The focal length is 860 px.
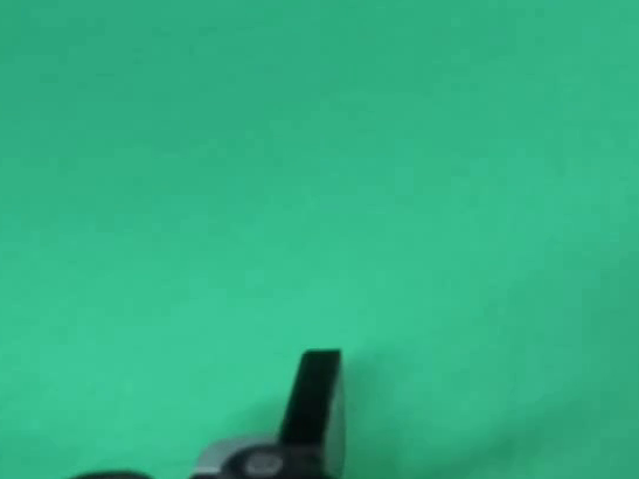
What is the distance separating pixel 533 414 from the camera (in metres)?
0.416

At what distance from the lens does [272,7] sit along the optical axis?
47.4cm

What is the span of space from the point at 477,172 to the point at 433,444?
142 millimetres

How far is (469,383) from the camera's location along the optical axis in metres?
0.422

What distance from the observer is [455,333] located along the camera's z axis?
428 millimetres

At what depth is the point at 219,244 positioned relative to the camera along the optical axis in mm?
446

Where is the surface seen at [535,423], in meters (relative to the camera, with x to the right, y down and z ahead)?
(0.108, 0.092, 0.415)

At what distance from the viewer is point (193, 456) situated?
0.423 m

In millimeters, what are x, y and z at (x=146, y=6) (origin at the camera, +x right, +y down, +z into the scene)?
(-91, -124, 479)

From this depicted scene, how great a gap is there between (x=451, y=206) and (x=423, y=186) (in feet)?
0.059

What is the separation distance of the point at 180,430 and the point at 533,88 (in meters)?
0.254

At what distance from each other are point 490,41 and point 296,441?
37.5cm

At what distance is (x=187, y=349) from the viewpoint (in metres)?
0.435

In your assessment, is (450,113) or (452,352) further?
(450,113)

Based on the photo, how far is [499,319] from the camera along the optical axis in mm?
428

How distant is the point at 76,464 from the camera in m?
0.426

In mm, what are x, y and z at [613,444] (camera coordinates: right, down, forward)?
(146, 102, 410)

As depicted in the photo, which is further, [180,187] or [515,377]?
[180,187]

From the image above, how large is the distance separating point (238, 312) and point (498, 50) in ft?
0.643

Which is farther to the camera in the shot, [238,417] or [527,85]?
[527,85]
